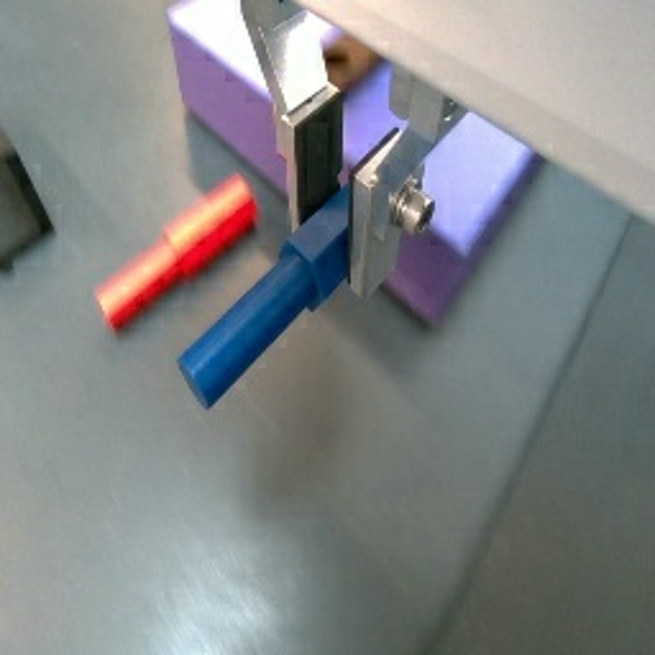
| the spot at pixel column 617, row 507 depth from viewpoint | 0.157 m. |
| the spot at pixel column 474, row 249 depth from viewpoint | 0.210 m. |
| the spot at pixel column 479, row 433 depth from viewpoint | 0.212 m. |
| the spot at pixel column 203, row 90 depth from viewpoint | 0.281 m. |
| the spot at pixel column 321, row 364 depth from viewpoint | 0.223 m. |
| the spot at pixel column 500, row 559 depth from viewpoint | 0.169 m. |
| estimated depth of the spot at pixel column 518, row 594 | 0.156 m. |
